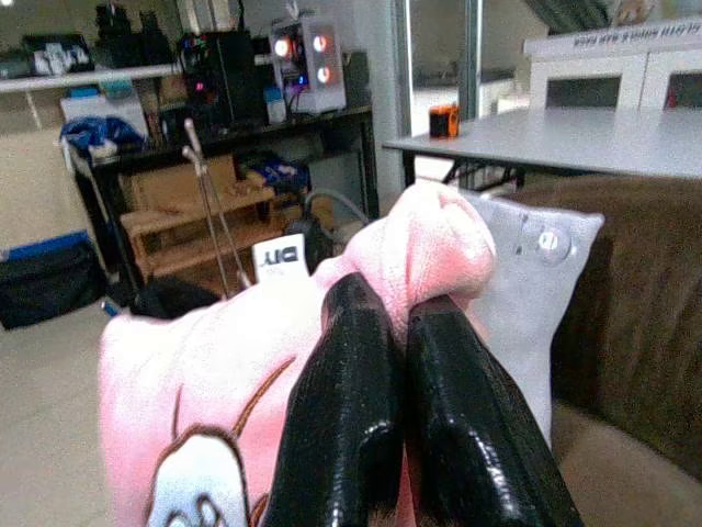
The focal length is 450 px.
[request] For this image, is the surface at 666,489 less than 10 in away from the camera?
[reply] nope
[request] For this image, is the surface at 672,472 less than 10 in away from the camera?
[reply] nope
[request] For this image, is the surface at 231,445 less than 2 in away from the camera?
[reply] nope
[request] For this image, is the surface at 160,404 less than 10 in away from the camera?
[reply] yep
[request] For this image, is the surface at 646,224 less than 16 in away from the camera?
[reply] nope
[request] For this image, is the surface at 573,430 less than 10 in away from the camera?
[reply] nope
